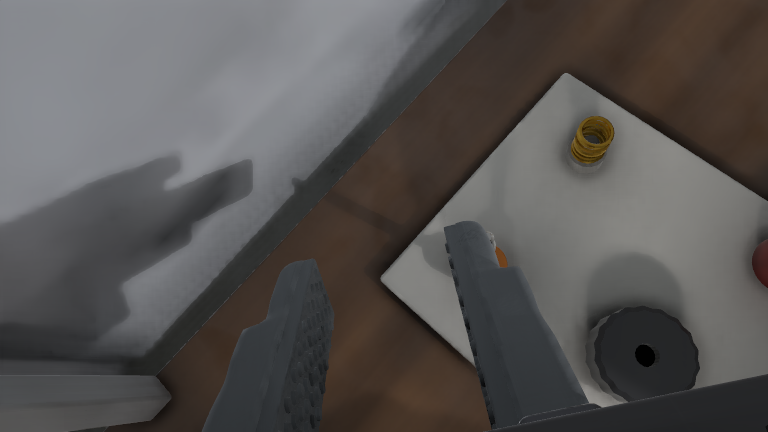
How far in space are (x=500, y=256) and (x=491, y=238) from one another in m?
0.05

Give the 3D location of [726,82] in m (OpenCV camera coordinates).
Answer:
(0.168, -0.066, 0.262)

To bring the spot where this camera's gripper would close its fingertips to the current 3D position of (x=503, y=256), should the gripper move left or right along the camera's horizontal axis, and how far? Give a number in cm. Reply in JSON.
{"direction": "right", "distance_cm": 5.1}

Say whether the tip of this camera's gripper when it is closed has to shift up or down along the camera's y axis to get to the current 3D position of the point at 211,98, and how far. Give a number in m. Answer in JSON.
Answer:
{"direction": "up", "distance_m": 0.061}

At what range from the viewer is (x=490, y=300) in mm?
107

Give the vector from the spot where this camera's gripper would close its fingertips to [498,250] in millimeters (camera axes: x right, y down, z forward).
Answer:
(49, -1, 78)

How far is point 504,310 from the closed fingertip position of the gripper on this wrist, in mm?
54

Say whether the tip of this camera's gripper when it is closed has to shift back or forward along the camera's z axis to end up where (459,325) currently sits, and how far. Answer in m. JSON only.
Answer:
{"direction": "forward", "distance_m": 0.087}

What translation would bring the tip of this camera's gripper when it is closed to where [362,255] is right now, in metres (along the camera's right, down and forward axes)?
(-0.012, 0.004, 0.115)

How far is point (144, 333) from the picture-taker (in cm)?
27.4

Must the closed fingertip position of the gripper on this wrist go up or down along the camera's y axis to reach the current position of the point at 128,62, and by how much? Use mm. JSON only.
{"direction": "up", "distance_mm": 64}

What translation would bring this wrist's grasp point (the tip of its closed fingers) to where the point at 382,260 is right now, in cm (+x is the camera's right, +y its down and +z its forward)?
(-0.2, 0.6, 11.2)

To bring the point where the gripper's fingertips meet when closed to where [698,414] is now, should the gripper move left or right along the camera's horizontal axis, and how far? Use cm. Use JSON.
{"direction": "right", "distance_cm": 3.3}

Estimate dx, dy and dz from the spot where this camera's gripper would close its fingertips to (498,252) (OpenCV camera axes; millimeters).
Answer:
(49, 0, 78)

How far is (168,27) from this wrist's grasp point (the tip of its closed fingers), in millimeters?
104

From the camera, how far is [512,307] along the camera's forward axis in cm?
10.4

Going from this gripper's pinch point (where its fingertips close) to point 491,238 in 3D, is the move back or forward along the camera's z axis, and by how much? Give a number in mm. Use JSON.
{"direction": "forward", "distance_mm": 32}

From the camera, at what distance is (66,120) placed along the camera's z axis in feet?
0.53
